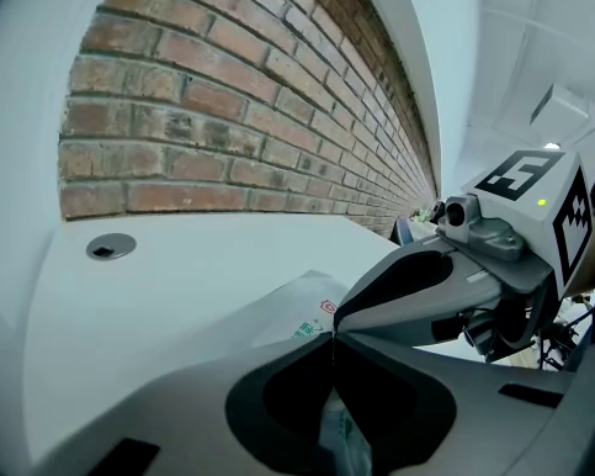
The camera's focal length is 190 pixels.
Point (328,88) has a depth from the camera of 43 centimeters.
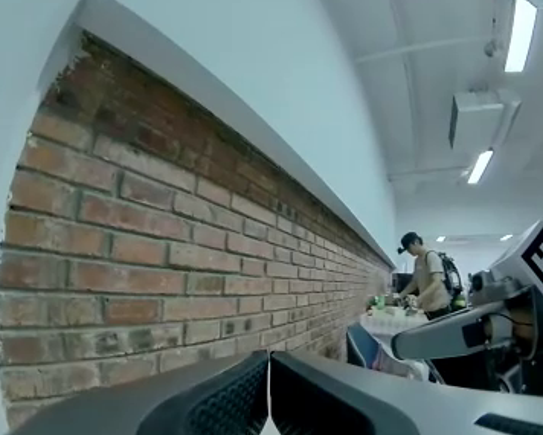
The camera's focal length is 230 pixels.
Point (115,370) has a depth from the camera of 32 centimeters.
